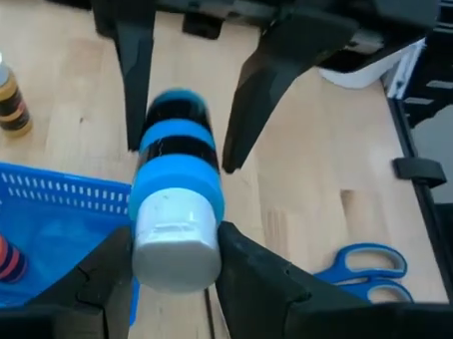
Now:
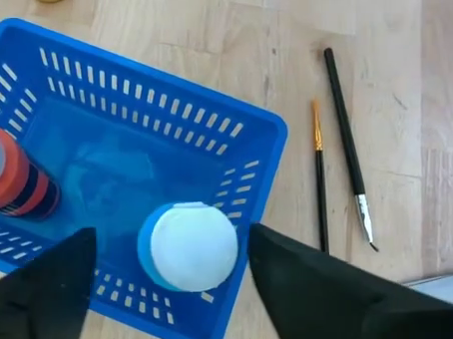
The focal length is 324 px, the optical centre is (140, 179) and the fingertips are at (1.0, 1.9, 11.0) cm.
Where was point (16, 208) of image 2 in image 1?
out of view
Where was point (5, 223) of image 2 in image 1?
out of view
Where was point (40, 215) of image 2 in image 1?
[15, 278]
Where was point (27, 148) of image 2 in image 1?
[0, 232]
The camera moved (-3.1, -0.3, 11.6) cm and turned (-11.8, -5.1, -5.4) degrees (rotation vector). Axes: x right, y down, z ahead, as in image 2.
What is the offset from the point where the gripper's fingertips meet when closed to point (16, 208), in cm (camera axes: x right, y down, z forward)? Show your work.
Match in image 1: out of view, so can't triangulate
Estimated depth ≈ 14.7 cm
Right of the camera = (x - centre x) * depth / focal length = (16 - 140) * 14.7 / 324 = -5.6 cm
Down from the camera = (y - centre y) * depth / focal length = (208 - 179) * 14.7 / 324 = 1.3 cm
From the fingertips = (right, down, depth) - fingertips = (-5.6, 1.3, 14.7) - (1.0, 1.9, 11.0) = (-6.6, -0.6, 3.7) cm
Between the fingers? no
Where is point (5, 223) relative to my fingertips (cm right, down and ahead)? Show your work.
Match in image 1: out of view, so can't triangulate
Estimated depth ≈ 18.9 cm
Right of the camera = (x - centre x) * depth / focal length = (5 - 140) * 18.9 / 324 = -7.9 cm
Down from the camera = (y - centre y) * depth / focal length = (223 - 179) * 18.9 / 324 = 2.6 cm
From the fingertips = (right, down, depth) - fingertips = (-7.9, 2.6, 18.9) - (1.0, 1.9, 11.0) = (-8.9, 0.7, 7.9) cm
Between the fingers? no
